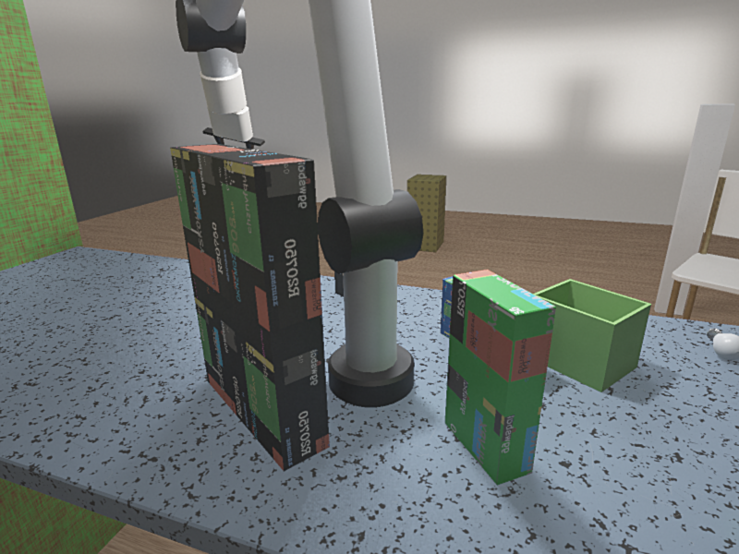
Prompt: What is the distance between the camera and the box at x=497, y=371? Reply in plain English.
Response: 39.1 centimetres from the camera.

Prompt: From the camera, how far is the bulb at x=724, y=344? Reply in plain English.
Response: It's 59.9 centimetres away.

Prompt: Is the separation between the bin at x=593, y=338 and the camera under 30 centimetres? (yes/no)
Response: No.

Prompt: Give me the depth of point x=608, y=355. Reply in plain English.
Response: Point x=608, y=355 sits about 53.0 centimetres away.

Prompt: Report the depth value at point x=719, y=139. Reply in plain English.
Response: 229.4 centimetres from the camera.

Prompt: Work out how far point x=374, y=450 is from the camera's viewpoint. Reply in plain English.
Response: Depth: 46.3 centimetres.

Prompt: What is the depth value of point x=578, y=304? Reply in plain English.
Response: It's 63.9 centimetres away.

